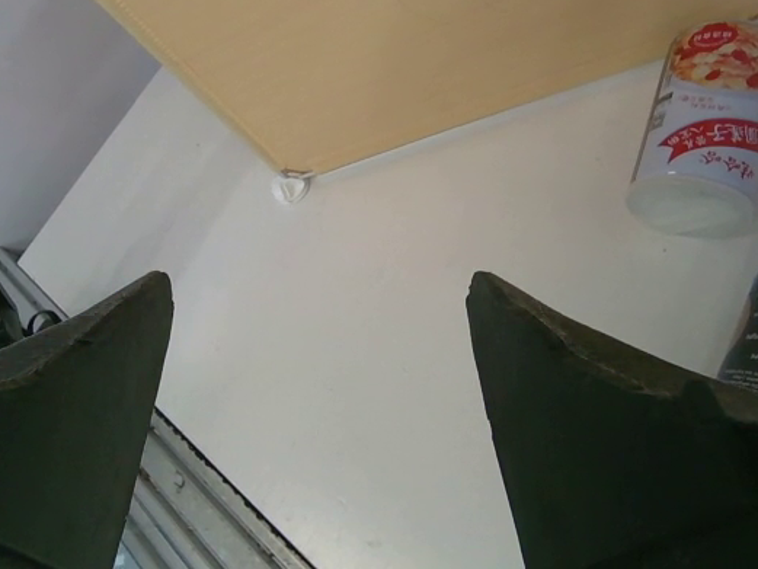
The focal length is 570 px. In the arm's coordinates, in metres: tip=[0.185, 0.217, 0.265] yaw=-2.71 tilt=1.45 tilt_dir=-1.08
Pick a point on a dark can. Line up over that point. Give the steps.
Dark can: at (755, 361)
Going straight down, the gripper lands at: (524, 438)
Error right in the image ≈ 0.120 m
Error up in the image ≈ 0.013 m
Image right, in the arm's axes = (cos(yaw), sin(yaw)) = (cos(-2.71), sin(-2.71)) = (-0.908, -0.418)
Image up, in the arm's axes = (-sin(yaw), cos(yaw)) = (0.418, -0.908)
Move = error right × image right + error up × image up = 0.120 × (-0.908, -0.418) + 0.013 × (0.418, -0.908) = (-0.104, -0.062) m
Goal = tip + move = (0.185, 0.217) + (-0.104, -0.062) = (0.081, 0.155) m
Distance to move = √((-0.104)² + (-0.062)²) = 0.121 m
Lined up to begin with (within 0.02 m)? 0.121 ≥ 0.02, so no
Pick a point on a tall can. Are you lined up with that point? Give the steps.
Tall can: at (704, 143)
Going straight down, the gripper lands at: (524, 438)
Error right in the image ≈ 0.137 m
Error up in the image ≈ 0.136 m
Image right, in the arm's axes = (cos(yaw), sin(yaw)) = (cos(-2.71), sin(-2.71)) = (-0.908, -0.418)
Image up, in the arm's axes = (-sin(yaw), cos(yaw)) = (0.418, -0.908)
Move = error right × image right + error up × image up = 0.137 × (-0.908, -0.418) + 0.136 × (0.418, -0.908) = (-0.068, -0.181) m
Goal = tip + move = (0.185, 0.217) + (-0.068, -0.181) = (0.117, 0.036) m
Distance to move = √((-0.068)² + (-0.181)²) = 0.193 m
Lined up (within 0.02 m)? 0.193 ≥ 0.02, so no
